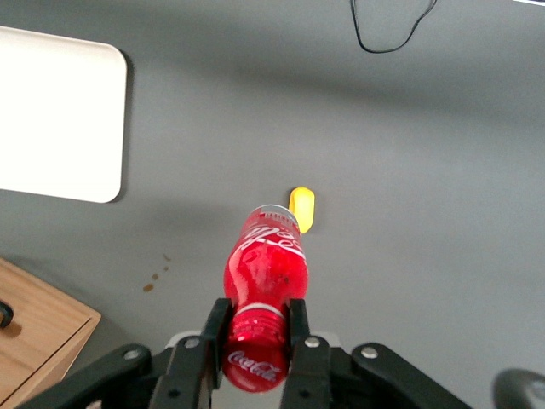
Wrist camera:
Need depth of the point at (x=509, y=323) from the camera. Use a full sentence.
The z-distance from the camera to the point at (x=509, y=323) is 670mm.
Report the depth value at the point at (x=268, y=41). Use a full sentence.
The estimated depth of the point at (x=268, y=41) from the camera is 545mm.
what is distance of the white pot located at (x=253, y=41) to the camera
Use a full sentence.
No white pot in view, so I can't say.
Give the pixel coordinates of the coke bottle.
(x=266, y=272)
